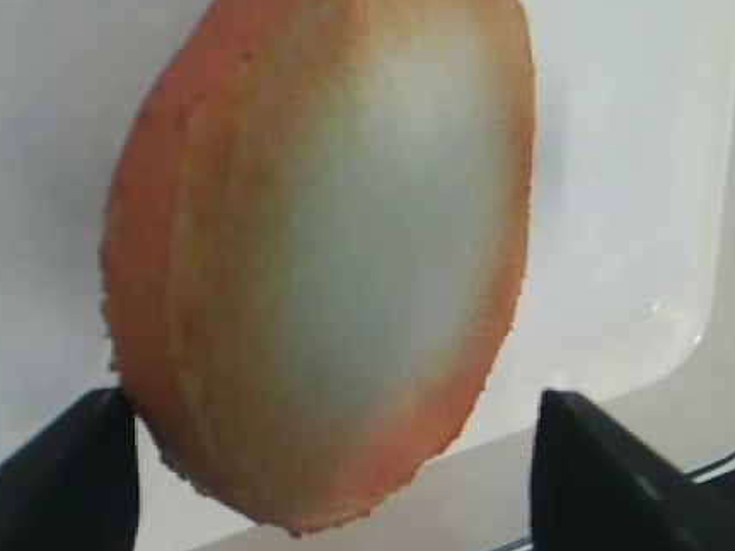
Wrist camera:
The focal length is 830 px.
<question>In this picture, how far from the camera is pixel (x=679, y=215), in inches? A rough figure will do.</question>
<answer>About 8 in.</answer>
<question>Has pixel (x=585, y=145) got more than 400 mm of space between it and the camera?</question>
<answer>No.</answer>
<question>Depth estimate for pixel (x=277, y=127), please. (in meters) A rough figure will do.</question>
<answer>About 0.10 m.</answer>
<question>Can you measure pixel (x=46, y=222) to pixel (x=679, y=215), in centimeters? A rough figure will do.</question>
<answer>About 15 cm.</answer>
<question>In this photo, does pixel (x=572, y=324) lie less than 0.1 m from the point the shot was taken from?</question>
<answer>No.</answer>
